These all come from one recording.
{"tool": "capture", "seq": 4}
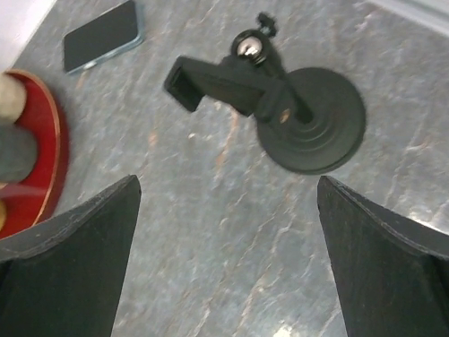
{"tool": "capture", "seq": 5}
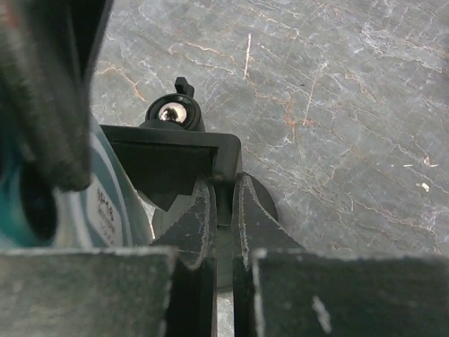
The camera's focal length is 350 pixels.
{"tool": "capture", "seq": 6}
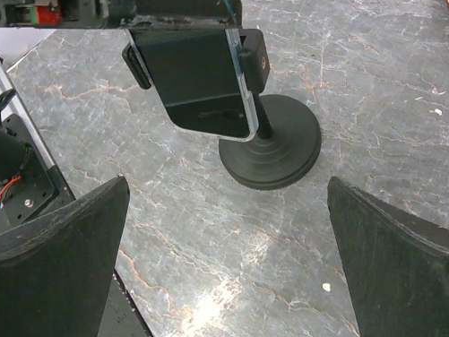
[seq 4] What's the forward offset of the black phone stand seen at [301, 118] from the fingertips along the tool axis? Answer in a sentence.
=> It's 6.2 inches.
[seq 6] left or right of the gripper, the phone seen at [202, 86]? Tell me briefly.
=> Left, judging by the image.
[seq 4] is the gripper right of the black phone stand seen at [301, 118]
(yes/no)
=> No.
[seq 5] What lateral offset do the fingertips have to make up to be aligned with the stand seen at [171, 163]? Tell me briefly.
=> Close to 0.9 inches left.
